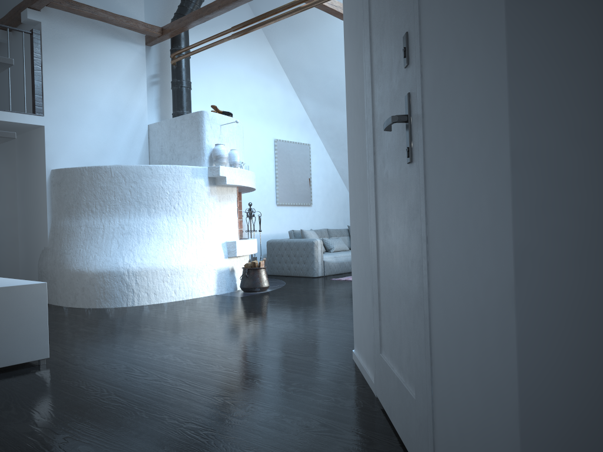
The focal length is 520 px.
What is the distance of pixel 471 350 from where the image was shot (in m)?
1.16

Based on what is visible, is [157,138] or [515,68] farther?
[157,138]

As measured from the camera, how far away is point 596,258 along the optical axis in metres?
0.84

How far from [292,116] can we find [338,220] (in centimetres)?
236

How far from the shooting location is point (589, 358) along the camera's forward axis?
850 millimetres

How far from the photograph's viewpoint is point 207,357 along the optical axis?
3.27 m

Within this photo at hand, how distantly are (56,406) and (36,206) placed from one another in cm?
468

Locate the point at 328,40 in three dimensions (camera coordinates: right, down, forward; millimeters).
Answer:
(449, -3113, 8749)

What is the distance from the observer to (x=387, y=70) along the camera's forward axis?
6.42 feet

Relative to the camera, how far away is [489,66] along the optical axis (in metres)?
1.01

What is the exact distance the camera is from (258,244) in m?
9.08

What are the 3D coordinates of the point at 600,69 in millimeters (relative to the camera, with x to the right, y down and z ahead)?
(475, -250, 831)

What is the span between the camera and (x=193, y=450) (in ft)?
6.21

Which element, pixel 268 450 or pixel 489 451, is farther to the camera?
pixel 268 450

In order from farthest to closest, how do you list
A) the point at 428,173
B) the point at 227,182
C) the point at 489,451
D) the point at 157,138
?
the point at 157,138 > the point at 227,182 > the point at 428,173 > the point at 489,451

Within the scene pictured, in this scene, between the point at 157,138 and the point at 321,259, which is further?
the point at 321,259

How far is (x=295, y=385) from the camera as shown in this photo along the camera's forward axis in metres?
2.63

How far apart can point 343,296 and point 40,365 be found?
3.38 m

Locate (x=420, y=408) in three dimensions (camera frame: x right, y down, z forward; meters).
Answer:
(0.37, 0.56, 1.60)

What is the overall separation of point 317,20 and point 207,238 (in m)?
4.36

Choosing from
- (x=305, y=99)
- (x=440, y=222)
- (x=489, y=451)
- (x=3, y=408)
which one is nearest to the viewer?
(x=489, y=451)

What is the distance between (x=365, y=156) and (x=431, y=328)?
4.08 feet

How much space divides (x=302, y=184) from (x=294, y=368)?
718cm
